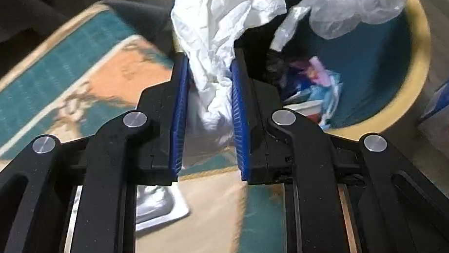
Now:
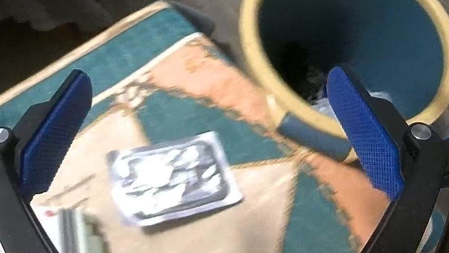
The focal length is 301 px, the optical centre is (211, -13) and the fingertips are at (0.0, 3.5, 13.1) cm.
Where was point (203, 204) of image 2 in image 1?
[149, 220]
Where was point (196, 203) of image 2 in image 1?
[142, 219]
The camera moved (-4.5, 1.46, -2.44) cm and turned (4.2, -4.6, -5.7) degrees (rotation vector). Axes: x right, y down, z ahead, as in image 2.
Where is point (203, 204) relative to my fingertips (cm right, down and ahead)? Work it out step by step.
Match in image 1: (149, 220)
Lens distortion: too large to triangulate
Depth by eye ≈ 18.9 cm
Right of the camera ≈ -0.6 cm
Down from the camera ≈ 16.8 cm
From the fingertips = (right, down, depth) - fingertips = (-0.6, 16.8, 18.9) - (0.0, 3.5, 13.1) = (-0.6, 13.3, 5.8) cm
Between the fingers? no
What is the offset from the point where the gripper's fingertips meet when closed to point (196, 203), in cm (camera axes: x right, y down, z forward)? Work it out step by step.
Match in image 1: (142, 219)
Lens distortion: too large to triangulate
Depth by eye ≈ 18.8 cm
Right of the camera ≈ -1.2 cm
Down from the camera ≈ 16.6 cm
From the fingertips = (right, down, depth) - fingertips = (-1.2, 16.6, 18.8) - (0.0, 3.5, 13.1) = (-1.2, 13.1, 5.7) cm
Between the fingers? no
